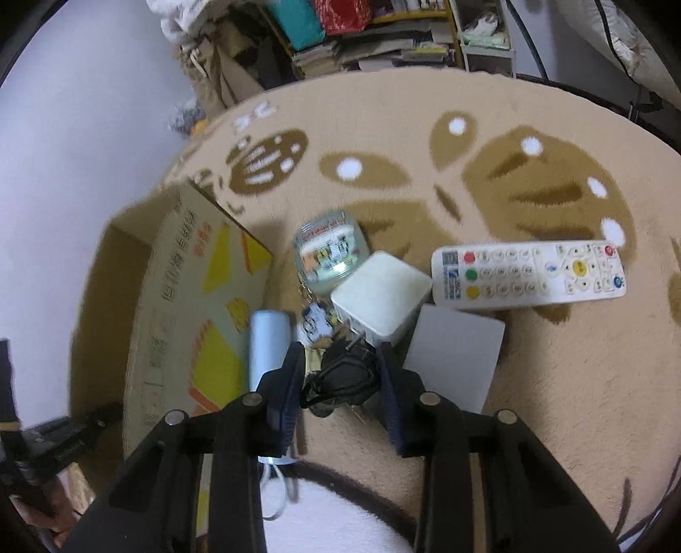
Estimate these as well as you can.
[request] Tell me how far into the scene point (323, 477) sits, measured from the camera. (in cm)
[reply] 14.2
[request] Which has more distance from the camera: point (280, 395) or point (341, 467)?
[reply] point (341, 467)
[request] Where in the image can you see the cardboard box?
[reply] (179, 298)
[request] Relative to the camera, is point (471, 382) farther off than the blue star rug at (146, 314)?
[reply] not in view
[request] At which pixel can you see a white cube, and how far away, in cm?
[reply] (383, 298), 15.0 centimetres
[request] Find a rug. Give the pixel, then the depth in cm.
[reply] (532, 383), 11.7 centimetres
